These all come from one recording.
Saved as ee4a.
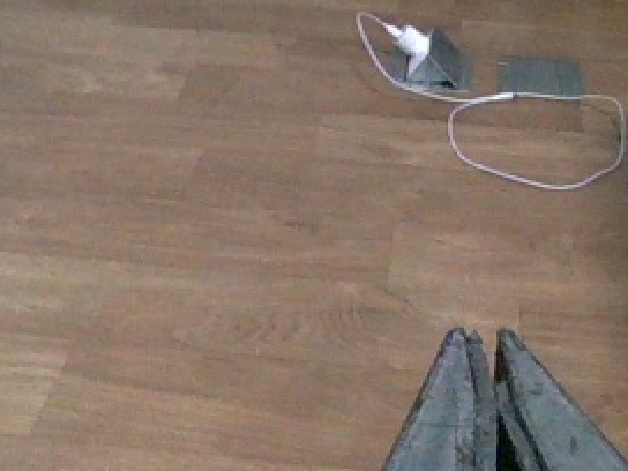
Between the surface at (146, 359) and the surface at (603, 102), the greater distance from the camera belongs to the surface at (603, 102).
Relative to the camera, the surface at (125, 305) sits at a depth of 37.7 inches.
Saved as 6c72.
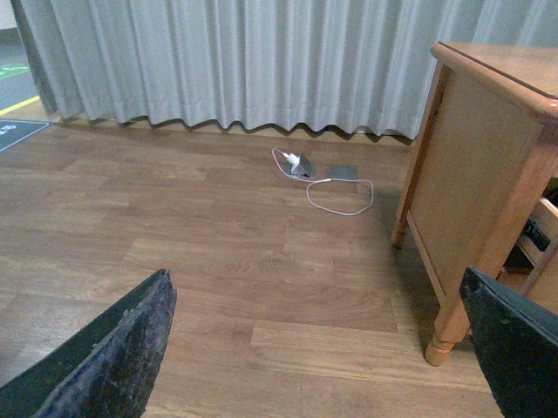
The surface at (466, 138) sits 23.1 inches from the camera.
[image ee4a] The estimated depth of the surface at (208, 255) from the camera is 40.5 inches.
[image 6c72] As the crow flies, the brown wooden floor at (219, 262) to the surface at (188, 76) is 40.5 inches.
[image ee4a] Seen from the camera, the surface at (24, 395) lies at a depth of 33.9 inches.
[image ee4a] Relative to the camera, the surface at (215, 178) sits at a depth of 45.3 inches.
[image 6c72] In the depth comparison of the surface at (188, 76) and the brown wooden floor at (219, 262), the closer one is the brown wooden floor at (219, 262).
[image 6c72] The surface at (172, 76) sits 62.6 inches from the camera.
